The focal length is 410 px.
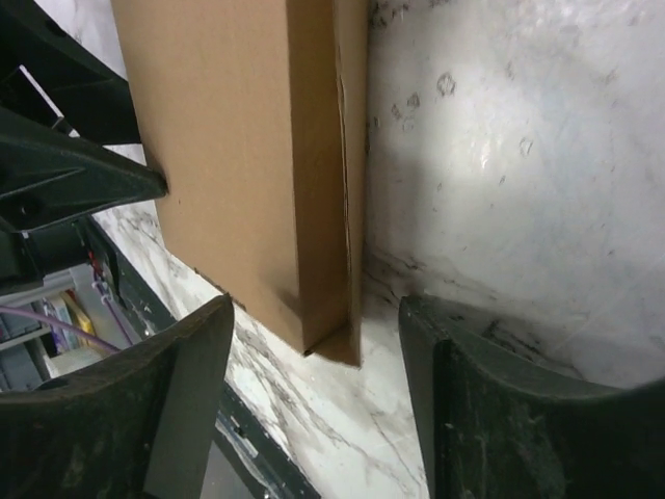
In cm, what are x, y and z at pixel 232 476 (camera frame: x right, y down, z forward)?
(-10.8, 23.7, 42.8)

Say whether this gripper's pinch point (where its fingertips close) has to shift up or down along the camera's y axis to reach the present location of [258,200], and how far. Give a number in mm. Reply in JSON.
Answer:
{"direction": "up", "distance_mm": 36}

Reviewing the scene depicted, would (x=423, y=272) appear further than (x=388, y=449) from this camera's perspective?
No

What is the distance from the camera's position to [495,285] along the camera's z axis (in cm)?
12.5

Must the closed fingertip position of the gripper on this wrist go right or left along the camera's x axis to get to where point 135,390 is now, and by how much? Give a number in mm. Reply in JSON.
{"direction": "left", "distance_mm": 29}

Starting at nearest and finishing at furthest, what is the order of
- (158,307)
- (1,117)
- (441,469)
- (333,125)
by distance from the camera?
(441,469), (333,125), (1,117), (158,307)

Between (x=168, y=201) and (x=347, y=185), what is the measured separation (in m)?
0.12

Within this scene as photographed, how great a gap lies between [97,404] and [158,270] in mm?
345

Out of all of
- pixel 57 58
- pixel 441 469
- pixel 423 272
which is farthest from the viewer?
pixel 57 58

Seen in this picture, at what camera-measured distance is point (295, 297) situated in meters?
0.15

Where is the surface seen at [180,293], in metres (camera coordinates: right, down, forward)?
(-0.134, 0.036, 0.353)

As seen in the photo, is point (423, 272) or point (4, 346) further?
point (4, 346)

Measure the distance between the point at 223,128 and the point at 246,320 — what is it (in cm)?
15.4

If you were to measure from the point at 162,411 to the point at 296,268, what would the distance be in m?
0.07

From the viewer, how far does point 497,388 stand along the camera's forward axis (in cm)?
6.6

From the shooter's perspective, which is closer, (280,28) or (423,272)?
(280,28)

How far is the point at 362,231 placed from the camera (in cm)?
15.2

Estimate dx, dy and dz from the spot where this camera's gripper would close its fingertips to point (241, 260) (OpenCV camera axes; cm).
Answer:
(-3.2, -1.5, 2.1)

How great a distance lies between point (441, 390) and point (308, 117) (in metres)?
0.08

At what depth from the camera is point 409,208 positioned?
0.456 feet

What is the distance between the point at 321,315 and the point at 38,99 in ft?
0.71

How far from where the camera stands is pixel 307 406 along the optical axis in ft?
0.81

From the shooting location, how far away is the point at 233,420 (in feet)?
1.20

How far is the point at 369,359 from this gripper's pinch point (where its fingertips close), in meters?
0.05

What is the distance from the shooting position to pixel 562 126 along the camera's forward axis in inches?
3.82

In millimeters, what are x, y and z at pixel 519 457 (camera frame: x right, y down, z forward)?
(28, 31, 61)

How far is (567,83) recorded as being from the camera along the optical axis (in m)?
0.09
